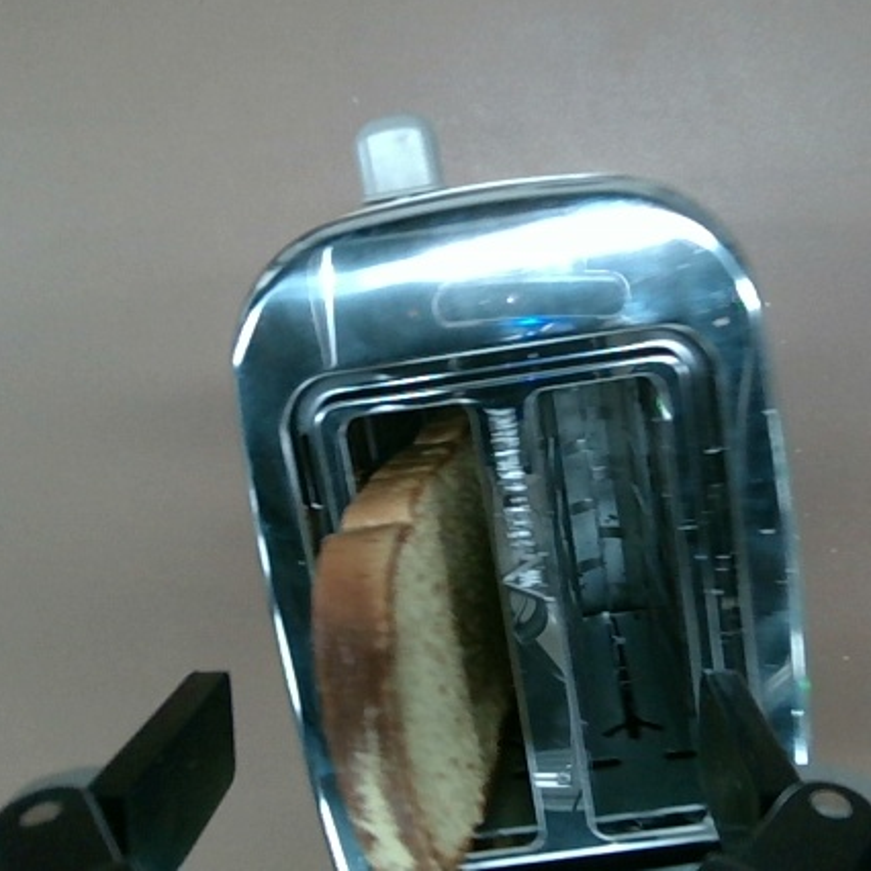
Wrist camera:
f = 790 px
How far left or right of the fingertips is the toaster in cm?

2.6cm right.

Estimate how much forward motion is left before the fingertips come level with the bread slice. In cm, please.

4.0cm.

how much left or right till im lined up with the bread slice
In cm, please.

1.7cm left.

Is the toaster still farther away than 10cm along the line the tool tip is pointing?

No.

